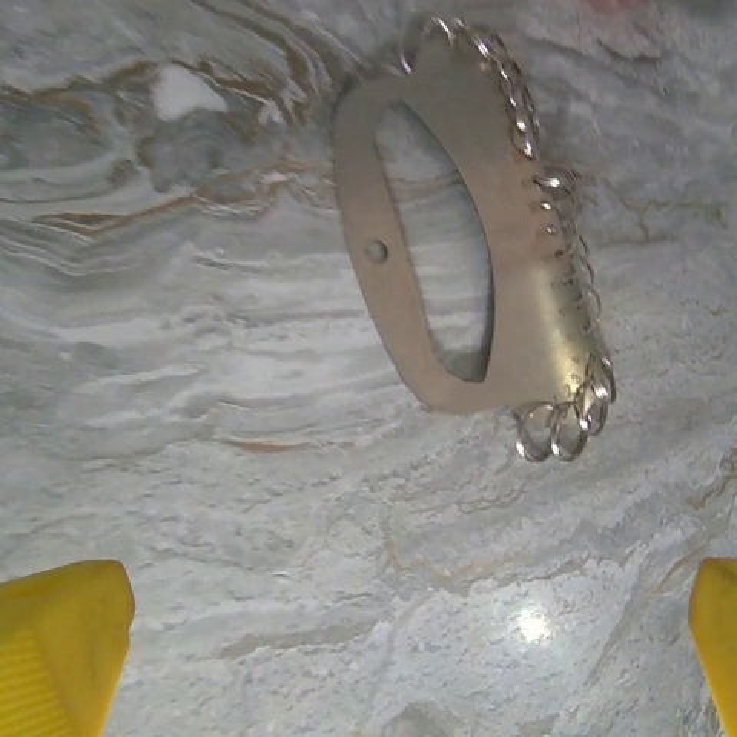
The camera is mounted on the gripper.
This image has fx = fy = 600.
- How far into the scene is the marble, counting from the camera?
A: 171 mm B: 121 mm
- A
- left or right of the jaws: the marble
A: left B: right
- A
